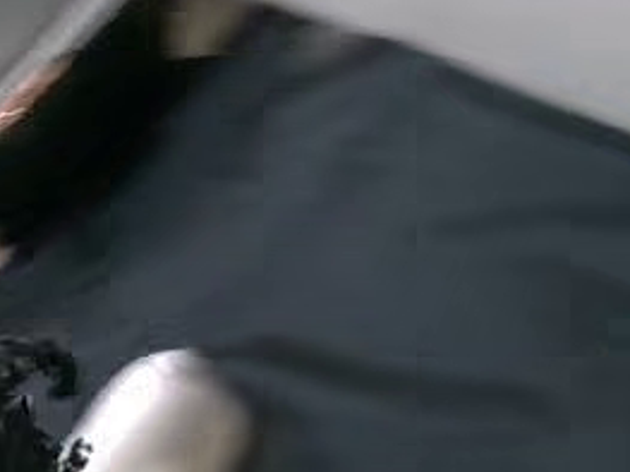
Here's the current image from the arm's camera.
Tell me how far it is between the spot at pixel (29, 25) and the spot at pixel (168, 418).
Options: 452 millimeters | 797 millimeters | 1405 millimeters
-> 452 millimeters
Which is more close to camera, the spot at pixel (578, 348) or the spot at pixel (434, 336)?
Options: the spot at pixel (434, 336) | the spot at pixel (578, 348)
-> the spot at pixel (578, 348)
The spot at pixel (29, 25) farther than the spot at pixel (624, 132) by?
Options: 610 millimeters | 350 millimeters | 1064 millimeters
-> 350 millimeters
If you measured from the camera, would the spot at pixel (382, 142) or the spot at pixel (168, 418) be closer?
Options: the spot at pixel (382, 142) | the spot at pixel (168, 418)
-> the spot at pixel (168, 418)
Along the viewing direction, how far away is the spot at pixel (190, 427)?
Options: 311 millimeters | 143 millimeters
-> 311 millimeters
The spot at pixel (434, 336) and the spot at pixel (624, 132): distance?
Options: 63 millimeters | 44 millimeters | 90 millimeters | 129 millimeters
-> 90 millimeters
